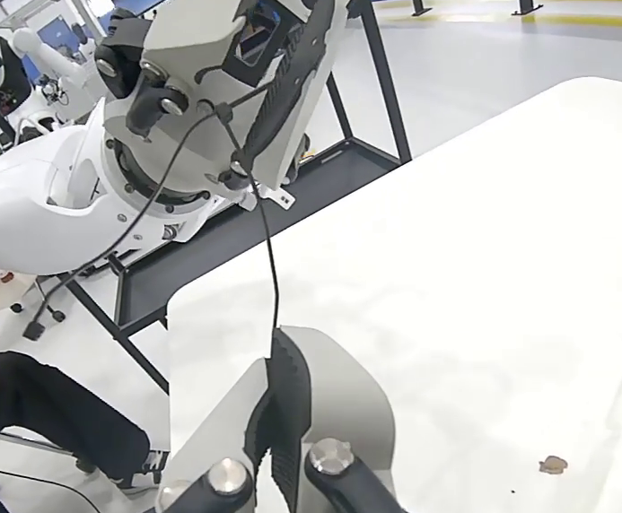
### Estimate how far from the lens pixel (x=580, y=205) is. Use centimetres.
Depth: 38.5 cm.

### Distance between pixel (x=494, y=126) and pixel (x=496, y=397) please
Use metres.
0.356 m or so.

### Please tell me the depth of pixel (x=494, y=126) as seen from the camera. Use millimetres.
Roughly 530 mm from the viewpoint.

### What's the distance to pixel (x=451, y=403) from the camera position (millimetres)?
About 283 mm from the camera.

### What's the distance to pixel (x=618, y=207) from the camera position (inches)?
It's roughly 14.5 in from the lens.

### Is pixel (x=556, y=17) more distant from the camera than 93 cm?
yes

